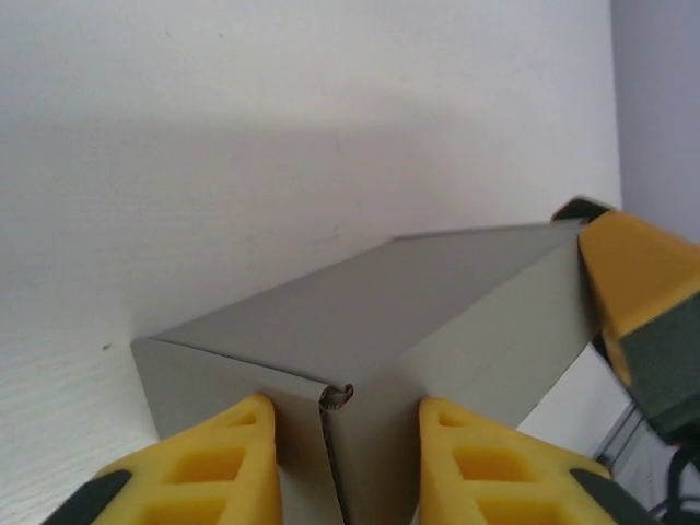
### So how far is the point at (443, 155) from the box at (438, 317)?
185 mm.

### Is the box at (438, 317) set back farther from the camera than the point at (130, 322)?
No.

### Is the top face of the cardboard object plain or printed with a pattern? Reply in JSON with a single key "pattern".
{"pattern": "plain"}

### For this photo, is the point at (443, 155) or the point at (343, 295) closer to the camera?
The point at (343, 295).

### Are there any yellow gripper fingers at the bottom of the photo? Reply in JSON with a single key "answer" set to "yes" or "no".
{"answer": "yes"}

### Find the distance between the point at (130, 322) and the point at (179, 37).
101 mm.

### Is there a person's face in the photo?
No, there isn't.

